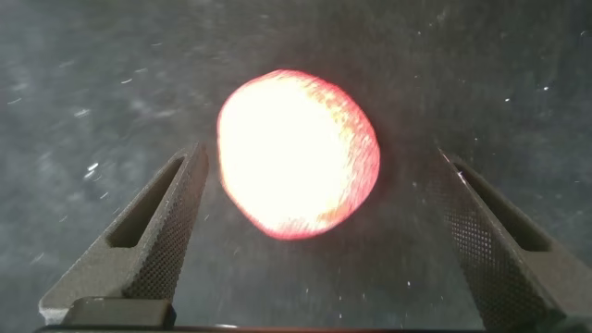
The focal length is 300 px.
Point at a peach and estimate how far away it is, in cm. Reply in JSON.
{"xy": [298, 152], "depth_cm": 10.2}
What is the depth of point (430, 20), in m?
0.14
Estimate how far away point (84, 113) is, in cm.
16.6
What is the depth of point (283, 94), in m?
0.11
